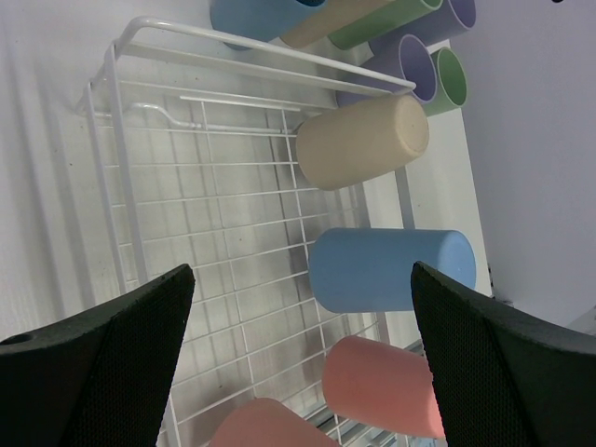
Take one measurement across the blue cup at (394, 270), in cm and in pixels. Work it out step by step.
Real size ≈ 14.3 cm
Endpoints: (309, 270), (475, 270)
Apparent size = 475 − 309 = 166 px
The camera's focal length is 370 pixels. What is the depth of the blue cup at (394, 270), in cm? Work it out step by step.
Depth = focal length × real size ÷ apparent size = 370 × 14.3 ÷ 166 = 31.9 cm
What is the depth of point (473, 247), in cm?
68.3
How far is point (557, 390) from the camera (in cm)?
6.2
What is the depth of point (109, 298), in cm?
27.3
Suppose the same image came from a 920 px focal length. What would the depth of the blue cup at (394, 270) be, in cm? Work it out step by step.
Depth = focal length × real size ÷ apparent size = 920 × 14.3 ÷ 166 = 79.3 cm
